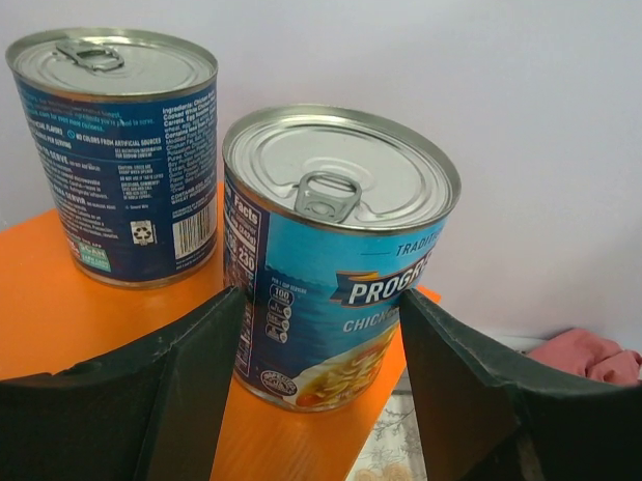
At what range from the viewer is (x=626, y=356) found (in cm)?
51.4

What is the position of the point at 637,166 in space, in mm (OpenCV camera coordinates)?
(312, -73, 390)

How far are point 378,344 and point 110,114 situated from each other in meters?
0.140

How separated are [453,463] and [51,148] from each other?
0.188 meters

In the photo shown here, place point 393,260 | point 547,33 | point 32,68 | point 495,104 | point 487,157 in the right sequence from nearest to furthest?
point 393,260 < point 32,68 < point 547,33 < point 495,104 < point 487,157

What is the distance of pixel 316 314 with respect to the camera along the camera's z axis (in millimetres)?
142

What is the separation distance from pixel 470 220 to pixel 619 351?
30.7cm

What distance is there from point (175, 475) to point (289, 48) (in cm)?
29.5

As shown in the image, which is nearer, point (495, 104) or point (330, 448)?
point (330, 448)

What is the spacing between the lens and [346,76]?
32.3 centimetres

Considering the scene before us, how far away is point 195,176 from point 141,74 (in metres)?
0.050

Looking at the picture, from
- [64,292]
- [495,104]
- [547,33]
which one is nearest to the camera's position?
[64,292]

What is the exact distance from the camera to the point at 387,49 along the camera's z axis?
31.1cm

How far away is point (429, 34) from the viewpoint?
1.002 ft

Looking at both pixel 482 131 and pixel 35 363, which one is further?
pixel 482 131

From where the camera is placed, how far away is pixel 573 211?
1.388 feet

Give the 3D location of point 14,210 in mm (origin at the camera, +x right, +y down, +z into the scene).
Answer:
(-294, -28, 387)

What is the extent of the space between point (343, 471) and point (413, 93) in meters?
0.283

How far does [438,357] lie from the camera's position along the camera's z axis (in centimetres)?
9.7

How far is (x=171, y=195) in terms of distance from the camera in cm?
19.2

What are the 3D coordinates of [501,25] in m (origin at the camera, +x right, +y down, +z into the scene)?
(0.137, -0.163, 0.304)

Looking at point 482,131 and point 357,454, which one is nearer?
point 357,454

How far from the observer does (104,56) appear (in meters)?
0.191
